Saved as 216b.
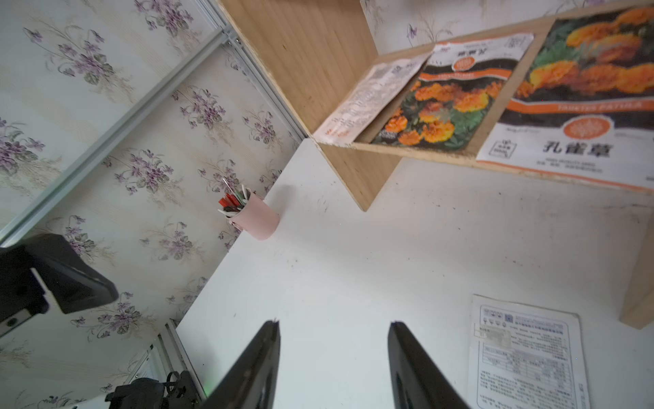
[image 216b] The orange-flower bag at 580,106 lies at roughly 18 centimeters from the camera.
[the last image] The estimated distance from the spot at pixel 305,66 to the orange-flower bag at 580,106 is 31 centimeters.
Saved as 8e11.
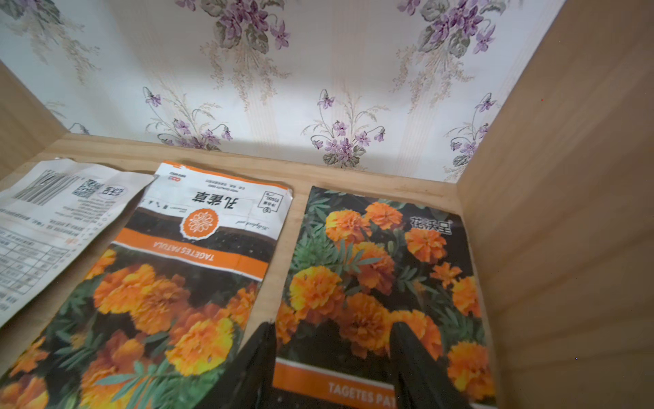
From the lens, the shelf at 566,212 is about 9 centimeters away.
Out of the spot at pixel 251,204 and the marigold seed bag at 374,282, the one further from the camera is the spot at pixel 251,204.
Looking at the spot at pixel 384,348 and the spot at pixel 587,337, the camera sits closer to the spot at pixel 587,337.
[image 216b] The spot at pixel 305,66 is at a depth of 34 centimeters.
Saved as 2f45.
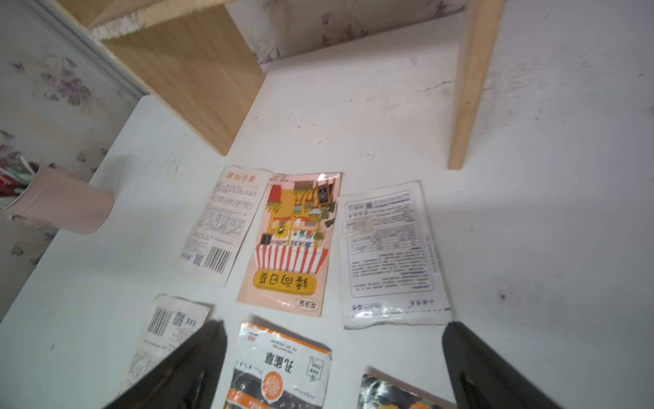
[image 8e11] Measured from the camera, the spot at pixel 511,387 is 10 centimeters away.
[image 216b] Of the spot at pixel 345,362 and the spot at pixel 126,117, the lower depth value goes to the spot at pixel 345,362.
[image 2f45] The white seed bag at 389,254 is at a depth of 26 centimeters.
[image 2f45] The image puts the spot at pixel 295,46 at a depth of 54 centimeters.
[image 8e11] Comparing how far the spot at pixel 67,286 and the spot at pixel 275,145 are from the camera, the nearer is the spot at pixel 67,286.
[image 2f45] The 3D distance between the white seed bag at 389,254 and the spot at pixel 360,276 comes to 4 centimeters.
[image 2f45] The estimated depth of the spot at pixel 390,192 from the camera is 29 centimeters.
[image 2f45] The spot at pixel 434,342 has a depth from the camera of 21 centimeters.
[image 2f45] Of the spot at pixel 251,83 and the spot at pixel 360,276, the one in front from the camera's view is the spot at pixel 360,276.
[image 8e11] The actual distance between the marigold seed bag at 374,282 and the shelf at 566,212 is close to 9 centimeters.
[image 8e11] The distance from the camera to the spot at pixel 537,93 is 11 centimeters.
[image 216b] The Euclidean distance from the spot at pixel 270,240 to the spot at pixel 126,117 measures 44 centimeters.
